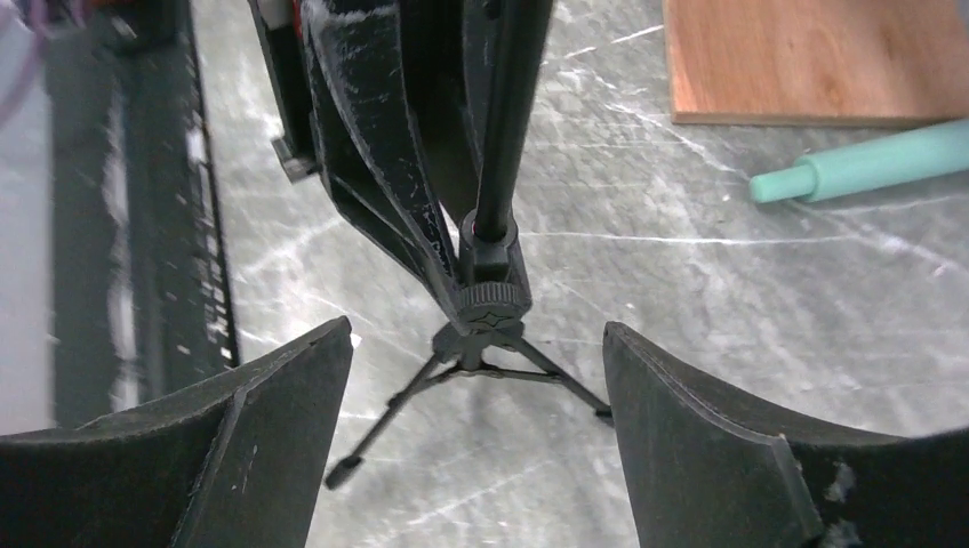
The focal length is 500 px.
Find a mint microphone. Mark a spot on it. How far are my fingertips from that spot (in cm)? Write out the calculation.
Where the fingertips would meet: at (474, 334), depth ≈ 14.9 cm
Mint microphone: at (869, 164), depth ≈ 32.0 cm
Forward = object depth - fingertip depth = 32.0 - 14.9 = 17.1 cm
Right of the fingertips ≈ 25.1 cm
Down from the fingertips ≈ -8.8 cm
Straight-line distance = sqrt(forward^2 + right^2 + down^2) = sqrt(17.1^2 + 25.1^2 + (-8.8)^2) = 31.6 cm
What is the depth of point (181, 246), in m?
0.356
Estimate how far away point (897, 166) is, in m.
0.320
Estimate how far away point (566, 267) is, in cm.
33.5
